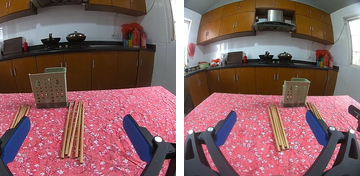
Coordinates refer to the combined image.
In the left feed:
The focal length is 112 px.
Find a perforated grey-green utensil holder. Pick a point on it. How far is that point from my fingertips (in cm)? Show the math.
Where the fingertips would meet: at (78, 115), depth ≈ 12.9 cm
Perforated grey-green utensil holder: at (49, 89), depth ≈ 39.2 cm
Ahead = object depth - fingertip depth = 39.2 - 12.9 = 26.3 cm
Right of the fingertips ≈ -9.9 cm
Down from the fingertips ≈ -1.9 cm
Straight-line distance = √(ahead² + right² + down²) = √(26.3² + (-9.9)² + (-1.9)²) = 28.2 cm
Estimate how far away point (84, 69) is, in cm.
155.2
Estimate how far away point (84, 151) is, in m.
0.23
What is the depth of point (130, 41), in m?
1.77
